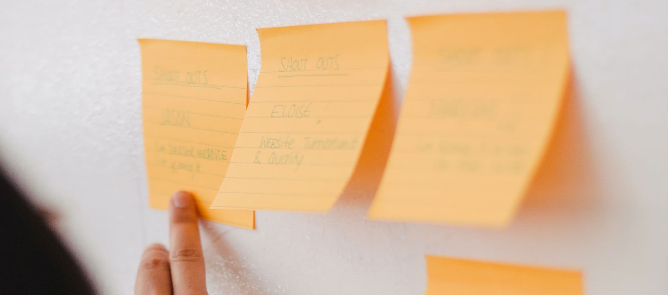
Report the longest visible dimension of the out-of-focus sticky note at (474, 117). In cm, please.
10.7 centimetres

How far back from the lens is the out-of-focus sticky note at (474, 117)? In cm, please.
28.5 centimetres

